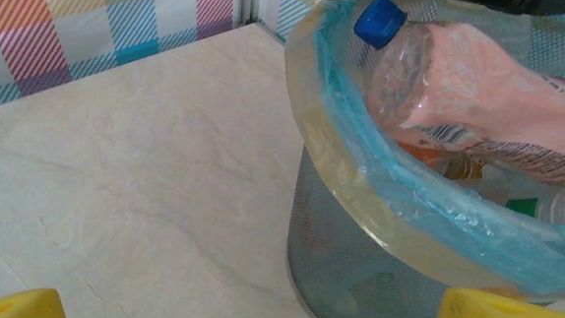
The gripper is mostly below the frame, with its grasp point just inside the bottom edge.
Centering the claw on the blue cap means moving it 89 mm right and 46 mm up.
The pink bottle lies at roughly 195 mm from the camera.
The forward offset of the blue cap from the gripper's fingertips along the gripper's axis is 205 mm.
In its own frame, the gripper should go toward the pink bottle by 98 mm right and 20 mm up.
